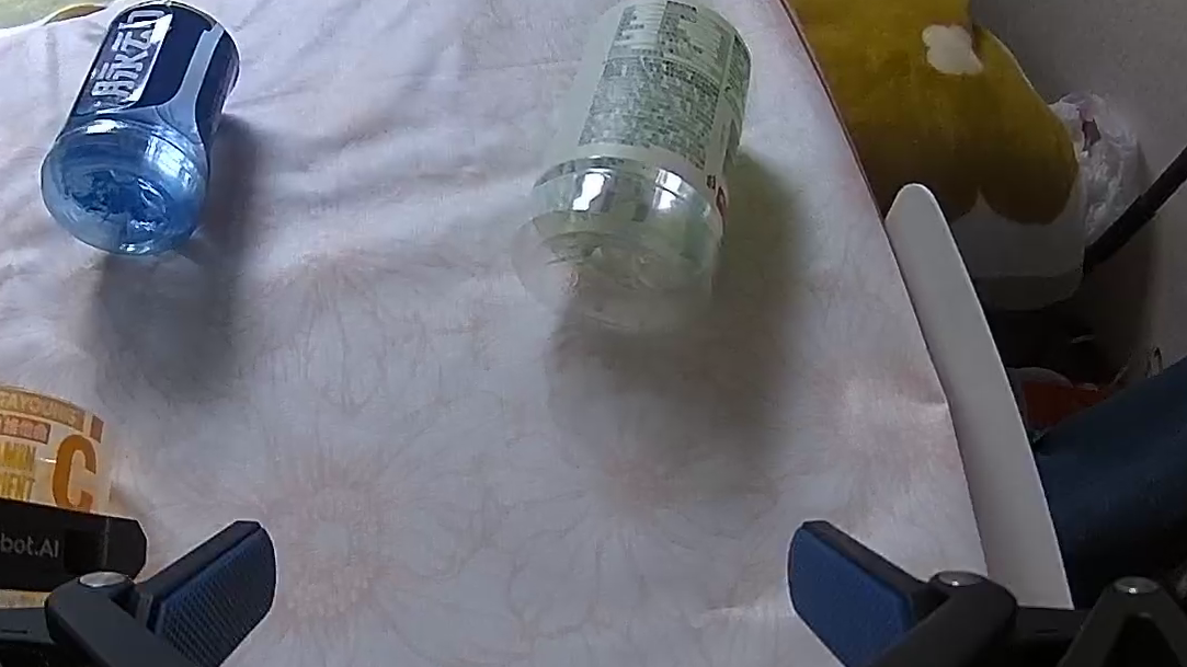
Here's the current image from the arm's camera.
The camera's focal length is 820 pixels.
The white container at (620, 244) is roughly 5.4 cm across.
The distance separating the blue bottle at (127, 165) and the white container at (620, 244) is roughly 16.9 cm.
